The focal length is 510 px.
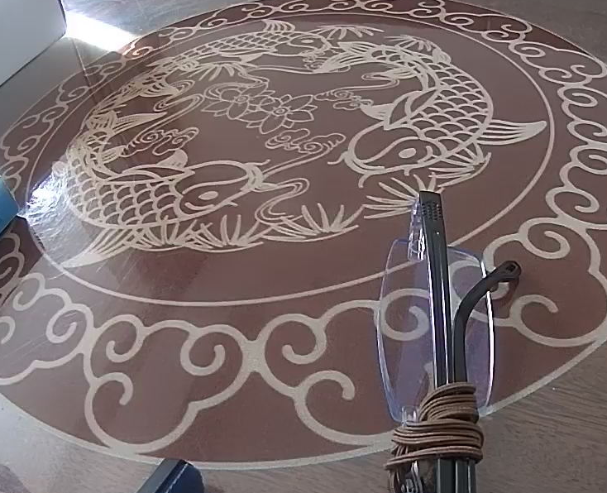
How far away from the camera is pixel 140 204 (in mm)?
193

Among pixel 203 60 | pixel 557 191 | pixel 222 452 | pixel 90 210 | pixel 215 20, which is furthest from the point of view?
pixel 215 20

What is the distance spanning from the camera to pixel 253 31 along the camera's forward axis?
0.997 ft

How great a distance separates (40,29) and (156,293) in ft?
1.167

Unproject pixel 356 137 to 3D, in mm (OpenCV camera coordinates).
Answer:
(20, -43, 199)

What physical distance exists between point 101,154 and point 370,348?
0.553 ft

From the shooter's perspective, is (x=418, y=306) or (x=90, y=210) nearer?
(x=418, y=306)

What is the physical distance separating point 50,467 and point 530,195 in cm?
17.5

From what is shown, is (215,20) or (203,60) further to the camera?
(215,20)

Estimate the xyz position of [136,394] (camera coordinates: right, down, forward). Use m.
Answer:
(-0.049, 0.039, 0.134)

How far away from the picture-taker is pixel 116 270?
0.559 feet

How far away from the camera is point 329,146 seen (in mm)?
197

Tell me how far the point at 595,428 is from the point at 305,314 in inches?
3.28

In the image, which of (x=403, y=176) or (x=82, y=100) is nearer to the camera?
(x=403, y=176)

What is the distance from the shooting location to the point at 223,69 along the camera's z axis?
0.878 feet

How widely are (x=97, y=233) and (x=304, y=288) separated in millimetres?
92

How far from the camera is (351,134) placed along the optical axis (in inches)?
7.91

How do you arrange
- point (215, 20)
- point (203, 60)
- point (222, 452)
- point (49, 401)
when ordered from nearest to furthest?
point (222, 452) < point (49, 401) < point (203, 60) < point (215, 20)

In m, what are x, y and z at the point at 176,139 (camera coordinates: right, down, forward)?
(-0.058, -0.049, 0.223)

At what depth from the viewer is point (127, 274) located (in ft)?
0.551

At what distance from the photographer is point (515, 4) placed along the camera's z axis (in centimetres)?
29.5

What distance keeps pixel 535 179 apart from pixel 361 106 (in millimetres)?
83

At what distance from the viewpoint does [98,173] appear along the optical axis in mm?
217
